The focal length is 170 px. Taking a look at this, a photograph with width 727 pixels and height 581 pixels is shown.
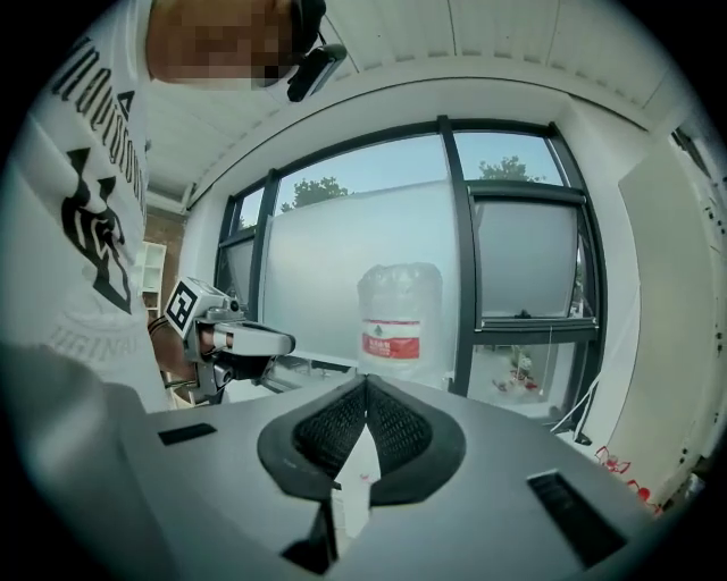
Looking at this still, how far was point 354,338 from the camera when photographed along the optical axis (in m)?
1.128

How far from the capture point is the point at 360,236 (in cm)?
113.9

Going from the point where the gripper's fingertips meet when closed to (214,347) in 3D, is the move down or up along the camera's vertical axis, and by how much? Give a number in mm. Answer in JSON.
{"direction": "down", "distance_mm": 24}

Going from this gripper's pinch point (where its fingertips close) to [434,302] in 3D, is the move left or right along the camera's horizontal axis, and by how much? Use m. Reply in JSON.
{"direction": "right", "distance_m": 0.198}

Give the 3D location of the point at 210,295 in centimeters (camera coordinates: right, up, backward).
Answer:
(-22.6, -0.7, -20.0)

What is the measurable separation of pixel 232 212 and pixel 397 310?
8.726 feet

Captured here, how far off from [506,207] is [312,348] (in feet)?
5.413

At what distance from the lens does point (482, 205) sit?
2.834 ft

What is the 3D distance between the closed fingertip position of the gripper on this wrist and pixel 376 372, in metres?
0.399

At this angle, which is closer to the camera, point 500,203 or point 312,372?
point 500,203

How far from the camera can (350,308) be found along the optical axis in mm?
1145

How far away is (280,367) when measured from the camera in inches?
59.82

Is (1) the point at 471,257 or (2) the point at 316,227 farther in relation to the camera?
(2) the point at 316,227

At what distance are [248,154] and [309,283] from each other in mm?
1562

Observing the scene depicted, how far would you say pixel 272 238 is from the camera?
1.490 meters

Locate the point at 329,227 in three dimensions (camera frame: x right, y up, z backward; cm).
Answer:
(-27.1, 48.2, -124.0)

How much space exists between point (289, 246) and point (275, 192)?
2.475 ft

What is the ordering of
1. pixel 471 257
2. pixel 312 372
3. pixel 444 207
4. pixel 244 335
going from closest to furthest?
pixel 244 335 < pixel 471 257 < pixel 444 207 < pixel 312 372

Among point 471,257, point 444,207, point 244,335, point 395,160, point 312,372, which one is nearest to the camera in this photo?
point 244,335

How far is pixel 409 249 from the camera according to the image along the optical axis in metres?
1.017

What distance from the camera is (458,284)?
893 millimetres

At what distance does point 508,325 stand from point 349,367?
3.392 feet

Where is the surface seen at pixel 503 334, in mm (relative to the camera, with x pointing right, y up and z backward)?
(735, -231, -755)

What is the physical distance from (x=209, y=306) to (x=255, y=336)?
91 millimetres

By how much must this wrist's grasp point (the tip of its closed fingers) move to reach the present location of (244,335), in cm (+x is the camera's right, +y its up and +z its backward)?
(-14.6, -0.3, -8.0)

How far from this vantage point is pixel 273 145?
122.9 cm

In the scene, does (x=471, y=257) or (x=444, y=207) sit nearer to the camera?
(x=471, y=257)
